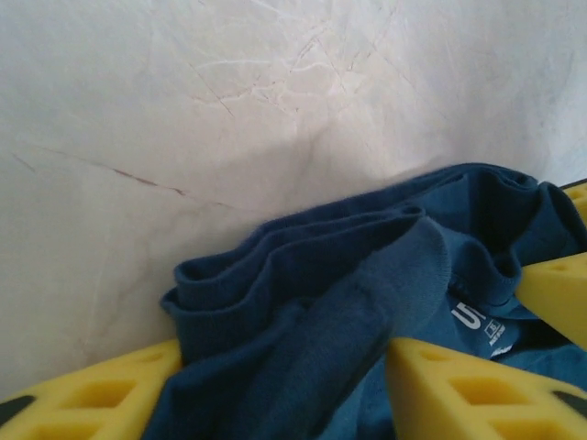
What's the depth to the point at x=528, y=335? (Unit: centimeters) Reply in plain English.
Answer:
The estimated depth of the point at x=528, y=335 from the camera is 16.4 centimeters.
how far the point at x=410, y=238 from the point at x=44, y=203
(Unit: centimeters) Reply in plain English.
Answer:
A string stretched from the point at x=410, y=238 to the point at x=44, y=203 would measure 8.7 centimeters.
Estimate the distance from the camera to the point at x=44, y=203. (Unit: centimeters) Reply in plain English.
Answer:
The distance between the lens and the point at x=44, y=203 is 7.5 centimeters.
Length of the straight line joining the point at x=528, y=335 and the point at x=387, y=281? (Unit: centimeters) Reply in plain English.
Answer:
Going straight from the point at x=528, y=335 to the point at x=387, y=281 covers 12.2 centimeters.
Has the point at x=410, y=238 got more than 4.3 centimeters of space between it and the camera? (Y/N)
Answer:
Y
